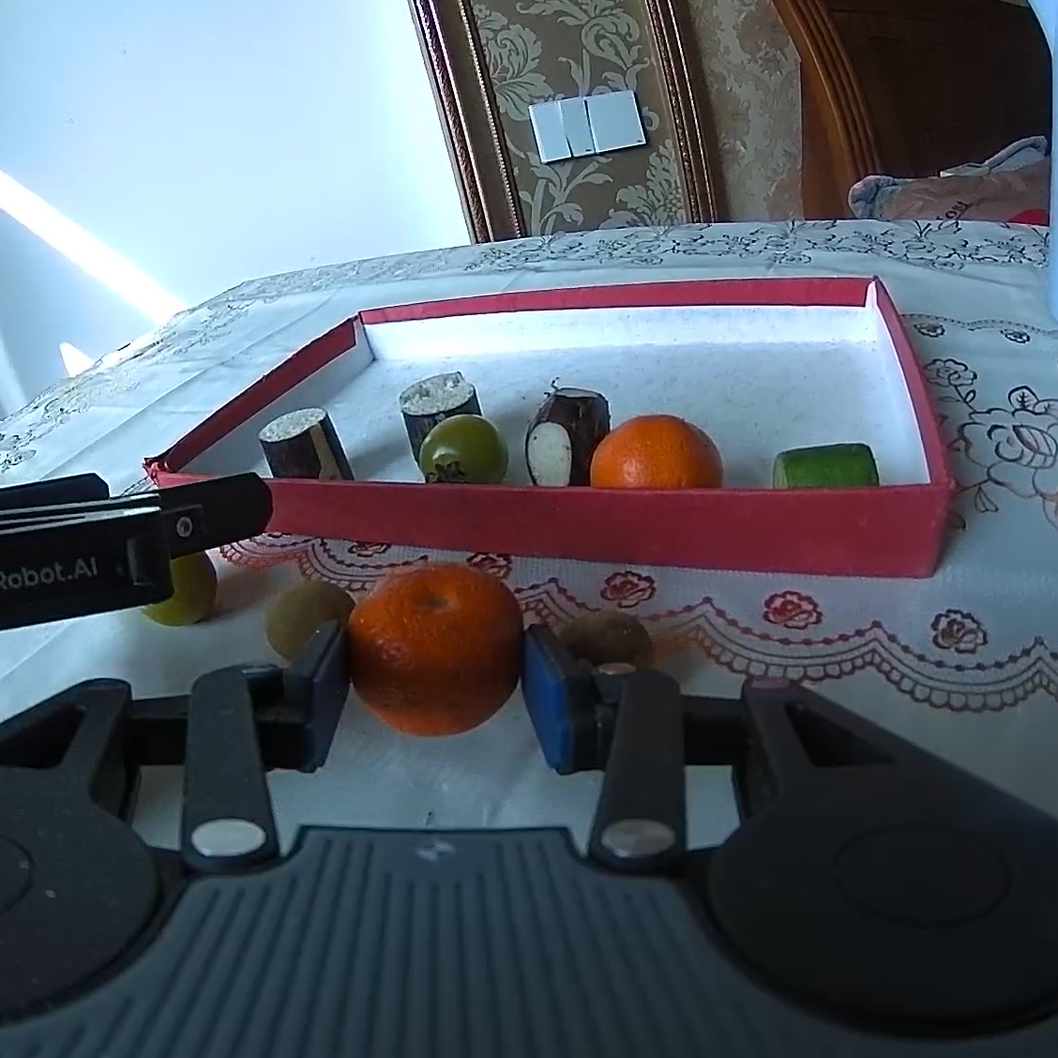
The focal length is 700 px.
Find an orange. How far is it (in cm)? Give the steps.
Location: (435, 637)
Edge pixels: (429, 564), (443, 734)
Apparent size = √((443 - 429)² + (734 - 564)²) = 171 px
Physical size ≈ 3.5 cm
Distance = focal length · physical size / apparent size = 700 · 3.5 / 171 = 14.3 cm
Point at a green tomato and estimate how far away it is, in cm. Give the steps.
Location: (461, 451)
Edge pixels: (421, 446), (507, 449)
Apparent size = √((507 - 421)² + (449 - 446)²) = 86 px
Physical size ≈ 3.3 cm
Distance = focal length · physical size / apparent size = 700 · 3.3 / 86 = 26.9 cm
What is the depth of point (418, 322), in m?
0.426
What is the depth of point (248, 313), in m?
0.713
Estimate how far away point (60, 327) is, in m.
0.987
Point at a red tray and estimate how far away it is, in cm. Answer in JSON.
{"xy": [774, 366], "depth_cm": 30.8}
